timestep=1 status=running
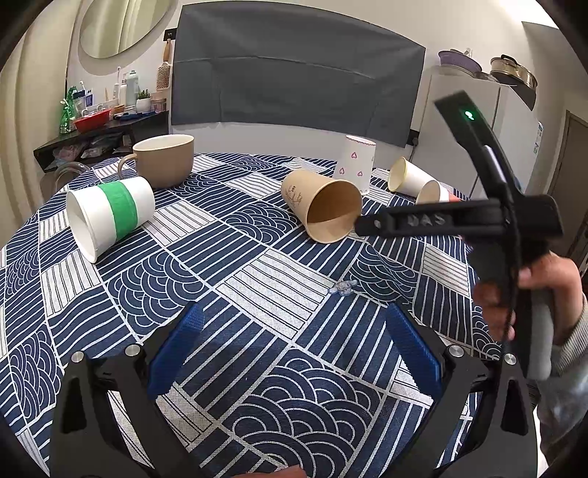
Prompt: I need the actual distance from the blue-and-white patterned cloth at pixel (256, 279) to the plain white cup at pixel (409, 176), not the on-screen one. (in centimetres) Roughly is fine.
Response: approximately 35 cm

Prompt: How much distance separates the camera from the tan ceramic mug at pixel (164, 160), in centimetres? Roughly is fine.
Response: approximately 26 cm

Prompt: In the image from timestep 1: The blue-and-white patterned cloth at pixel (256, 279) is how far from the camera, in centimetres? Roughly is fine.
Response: approximately 19 cm

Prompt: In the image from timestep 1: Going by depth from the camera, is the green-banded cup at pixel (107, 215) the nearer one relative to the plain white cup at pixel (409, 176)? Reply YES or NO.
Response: YES

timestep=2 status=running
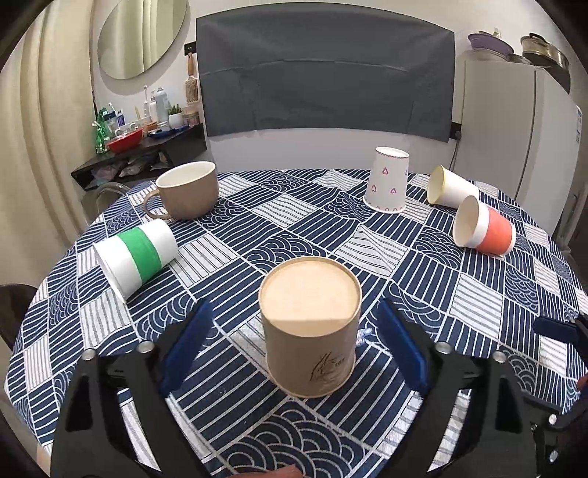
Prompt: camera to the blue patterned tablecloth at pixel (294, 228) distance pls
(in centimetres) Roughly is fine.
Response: approximately 30 cm

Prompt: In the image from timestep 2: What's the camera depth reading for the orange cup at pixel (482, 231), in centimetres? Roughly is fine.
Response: approximately 21 cm

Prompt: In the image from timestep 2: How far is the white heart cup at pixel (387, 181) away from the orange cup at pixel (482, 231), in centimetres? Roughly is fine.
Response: approximately 16 cm

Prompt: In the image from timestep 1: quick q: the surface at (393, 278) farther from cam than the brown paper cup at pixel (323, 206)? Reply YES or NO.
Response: NO

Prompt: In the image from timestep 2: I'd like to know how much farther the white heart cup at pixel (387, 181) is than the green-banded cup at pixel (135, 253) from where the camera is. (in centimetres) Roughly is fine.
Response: approximately 12 cm

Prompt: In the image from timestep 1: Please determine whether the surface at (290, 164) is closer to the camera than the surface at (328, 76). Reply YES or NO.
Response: YES

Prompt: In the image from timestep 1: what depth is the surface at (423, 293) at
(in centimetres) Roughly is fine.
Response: approximately 20 cm

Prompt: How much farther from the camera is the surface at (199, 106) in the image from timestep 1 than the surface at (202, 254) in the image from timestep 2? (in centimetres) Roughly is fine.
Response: 53 cm

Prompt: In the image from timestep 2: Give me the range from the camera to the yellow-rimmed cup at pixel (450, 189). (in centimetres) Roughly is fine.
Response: approximately 31 cm

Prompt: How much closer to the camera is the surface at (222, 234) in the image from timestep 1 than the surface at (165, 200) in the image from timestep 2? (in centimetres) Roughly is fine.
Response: 6 cm

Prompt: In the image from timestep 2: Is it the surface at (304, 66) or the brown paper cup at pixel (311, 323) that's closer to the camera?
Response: the brown paper cup at pixel (311, 323)

